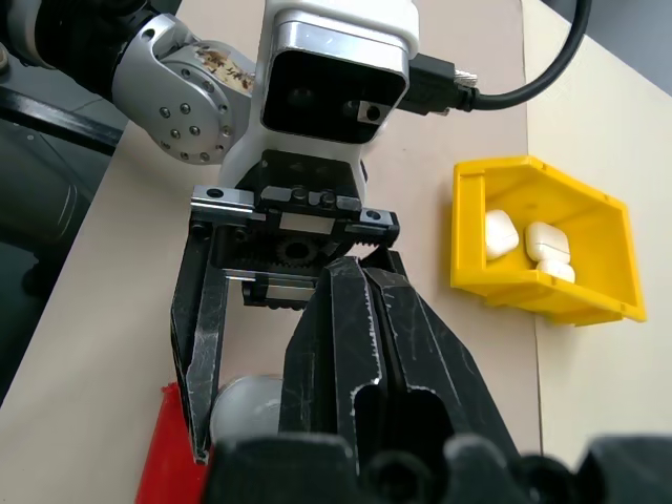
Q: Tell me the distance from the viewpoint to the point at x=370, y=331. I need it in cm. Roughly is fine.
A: I'd estimate 7 cm.
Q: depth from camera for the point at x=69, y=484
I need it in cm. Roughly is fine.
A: Close to 21 cm.
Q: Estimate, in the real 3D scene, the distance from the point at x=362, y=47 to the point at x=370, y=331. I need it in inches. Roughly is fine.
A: About 3 in.
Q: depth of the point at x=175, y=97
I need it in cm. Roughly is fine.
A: 21 cm or so.
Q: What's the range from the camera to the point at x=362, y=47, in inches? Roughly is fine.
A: 4 in.
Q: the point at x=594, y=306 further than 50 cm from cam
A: Nope.
